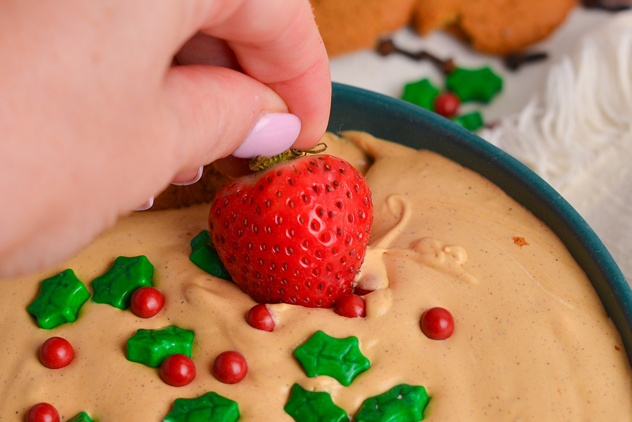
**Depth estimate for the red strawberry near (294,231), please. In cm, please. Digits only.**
17.3

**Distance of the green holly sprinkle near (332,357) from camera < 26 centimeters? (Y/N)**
Y.

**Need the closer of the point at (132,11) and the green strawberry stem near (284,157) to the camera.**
point at (132,11)

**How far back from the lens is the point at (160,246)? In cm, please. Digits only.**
19.9

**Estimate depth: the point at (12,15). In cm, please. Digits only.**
12.5

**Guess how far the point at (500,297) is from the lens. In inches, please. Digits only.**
7.2

